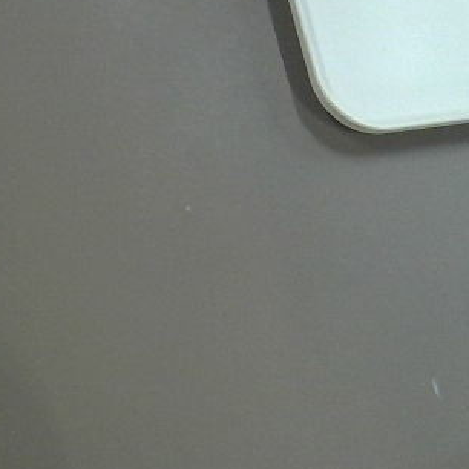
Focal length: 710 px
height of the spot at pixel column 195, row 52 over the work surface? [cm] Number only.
0.0
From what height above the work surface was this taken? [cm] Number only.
30.6
